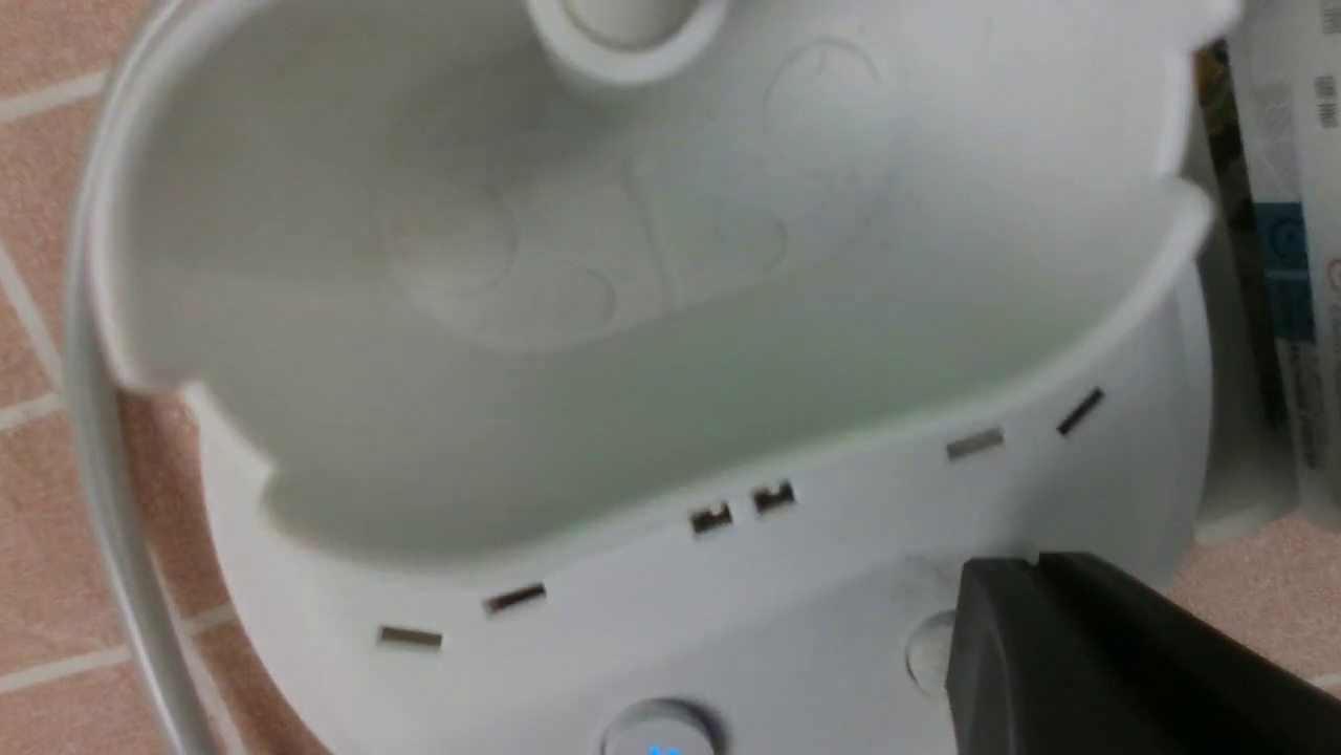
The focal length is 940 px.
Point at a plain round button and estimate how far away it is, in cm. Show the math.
Location: (925, 656)
Edge pixels: (923, 693), (932, 615)
Size in pixels = sqrt((932 - 923)**2 + (693 - 615)**2) = 79 px
Real size ~ 1.1 cm
Depth = focal length * real size / size in pixels = 940 * 1.1 / 79 = 13.1 cm
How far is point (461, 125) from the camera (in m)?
0.11
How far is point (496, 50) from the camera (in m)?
0.11
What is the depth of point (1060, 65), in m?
0.08
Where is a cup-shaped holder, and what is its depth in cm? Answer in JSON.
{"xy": [629, 262], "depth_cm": 11.8}
